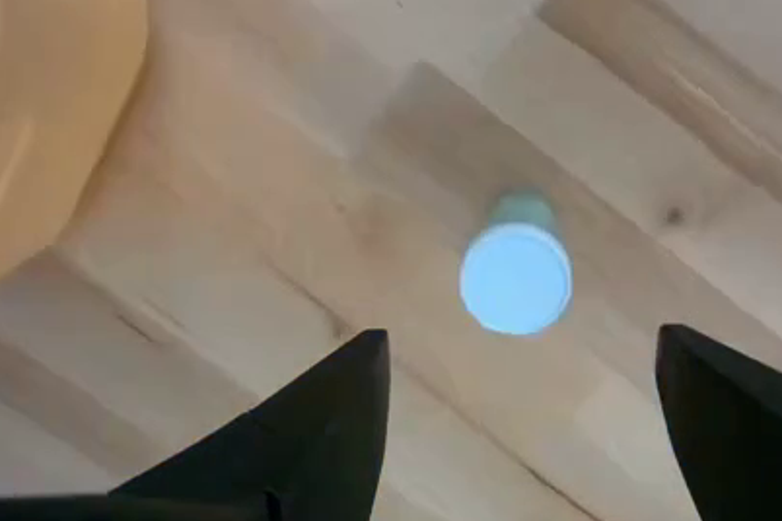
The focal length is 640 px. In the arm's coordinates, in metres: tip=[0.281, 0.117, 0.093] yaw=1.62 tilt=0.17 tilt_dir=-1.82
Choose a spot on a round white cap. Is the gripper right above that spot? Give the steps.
Round white cap: pixel (516, 263)
Spot straight below the gripper: (552, 274)
Offset right in the image ≈ -0.009 m
Offset up in the image ≈ 0.001 m
Image right, in the arm's axes = (cos(yaw), sin(yaw)) = (cos(1.62), sin(1.62)) = (-0.049, 0.999)
Image up, in the arm's axes = (-sin(yaw), cos(yaw)) = (-0.999, -0.049)
Move = offset right * image right + offset up * image up = -0.009 * (-0.049, 0.999) + 0.001 * (-0.999, -0.049) = (-0.001, -0.009) m
New position = tip + move = (0.281, 0.117) + (-0.001, -0.009) = (0.280, 0.108) m
Length of the move = sqrt((-0.001)^2 + (-0.009)^2) = 0.009 m
Lined up (within 0.02 m)? 0.009 < 0.02, so yes
